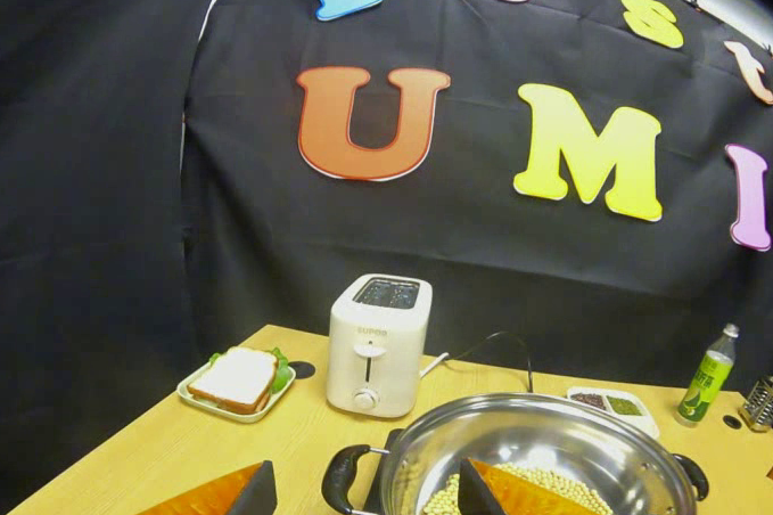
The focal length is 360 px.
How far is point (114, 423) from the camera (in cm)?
59.5
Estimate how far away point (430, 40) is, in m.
0.519
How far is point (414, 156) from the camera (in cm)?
60.9
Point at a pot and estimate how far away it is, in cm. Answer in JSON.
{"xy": [504, 427], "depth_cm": 33.5}
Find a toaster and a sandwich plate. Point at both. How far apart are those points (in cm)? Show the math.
Toaster: at (373, 344), depth ~ 39.9 cm
Sandwich plate: at (196, 401), depth ~ 43.0 cm
Gap across the image ~ 25.6 cm
Depth gap = 43.0 - 39.9 = 3.1 cm
Distance = sqrt(gap across the image**2 + depth gap**2) = sqrt(25.6**2 + 3.1**2) = 25.8 cm
